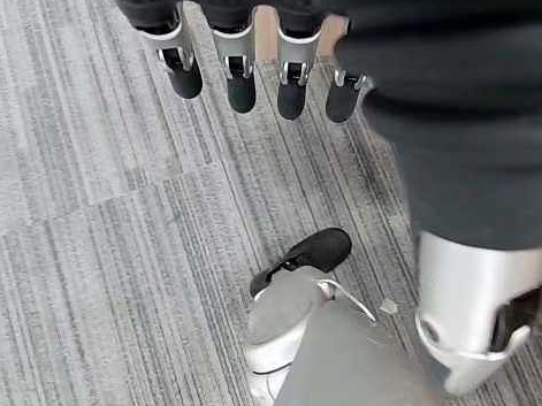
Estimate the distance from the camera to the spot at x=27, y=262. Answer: ~24.5 inches.
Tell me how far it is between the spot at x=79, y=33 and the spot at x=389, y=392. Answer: ~30.4 inches.
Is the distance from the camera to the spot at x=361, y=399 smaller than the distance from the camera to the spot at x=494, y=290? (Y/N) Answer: N.
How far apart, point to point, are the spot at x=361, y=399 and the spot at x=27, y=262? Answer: ~25.8 inches.
